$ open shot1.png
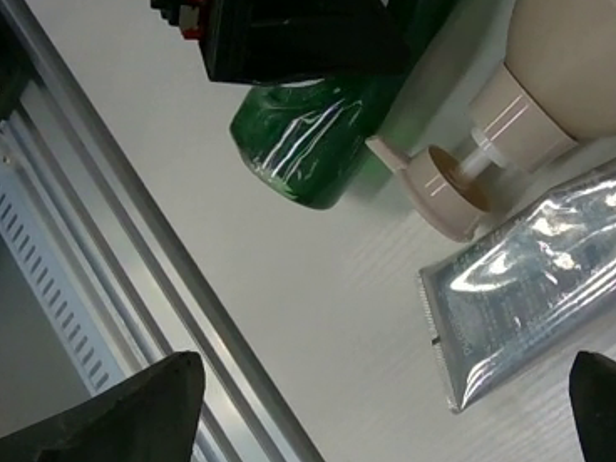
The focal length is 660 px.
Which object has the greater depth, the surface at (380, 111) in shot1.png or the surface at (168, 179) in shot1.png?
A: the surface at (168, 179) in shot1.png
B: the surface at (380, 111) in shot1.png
A
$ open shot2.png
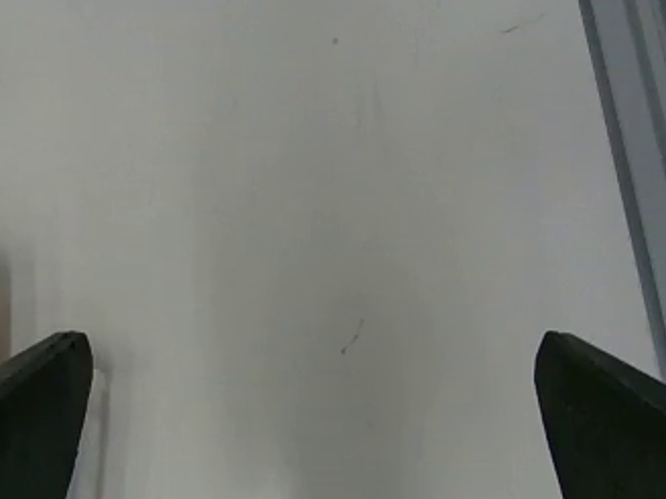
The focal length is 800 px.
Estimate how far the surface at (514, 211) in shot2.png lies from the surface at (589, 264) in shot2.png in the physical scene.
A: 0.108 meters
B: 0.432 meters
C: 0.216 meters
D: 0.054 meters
D
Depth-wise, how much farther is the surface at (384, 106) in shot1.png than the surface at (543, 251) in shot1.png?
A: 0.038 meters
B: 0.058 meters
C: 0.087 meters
B
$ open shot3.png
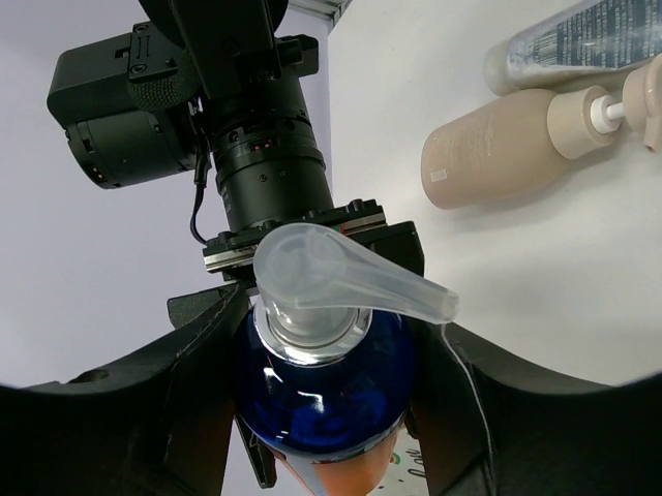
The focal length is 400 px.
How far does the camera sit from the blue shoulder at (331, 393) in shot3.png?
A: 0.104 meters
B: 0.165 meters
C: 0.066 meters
A
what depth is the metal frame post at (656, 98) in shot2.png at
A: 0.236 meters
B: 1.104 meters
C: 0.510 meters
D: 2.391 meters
C
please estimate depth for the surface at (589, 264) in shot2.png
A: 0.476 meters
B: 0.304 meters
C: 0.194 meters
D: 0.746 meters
A
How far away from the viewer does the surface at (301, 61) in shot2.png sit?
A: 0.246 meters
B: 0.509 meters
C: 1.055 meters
B
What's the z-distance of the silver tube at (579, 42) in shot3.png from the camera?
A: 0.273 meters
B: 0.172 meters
A
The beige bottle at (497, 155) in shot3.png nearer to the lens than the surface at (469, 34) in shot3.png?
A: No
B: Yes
B
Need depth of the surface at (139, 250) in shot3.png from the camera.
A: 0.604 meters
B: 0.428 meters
A
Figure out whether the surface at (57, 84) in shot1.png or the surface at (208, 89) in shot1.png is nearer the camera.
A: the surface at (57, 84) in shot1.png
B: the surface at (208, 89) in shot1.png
B
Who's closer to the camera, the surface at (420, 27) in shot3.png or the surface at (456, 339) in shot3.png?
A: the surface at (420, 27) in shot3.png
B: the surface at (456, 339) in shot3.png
B
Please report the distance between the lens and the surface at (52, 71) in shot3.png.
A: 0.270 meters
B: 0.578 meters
B
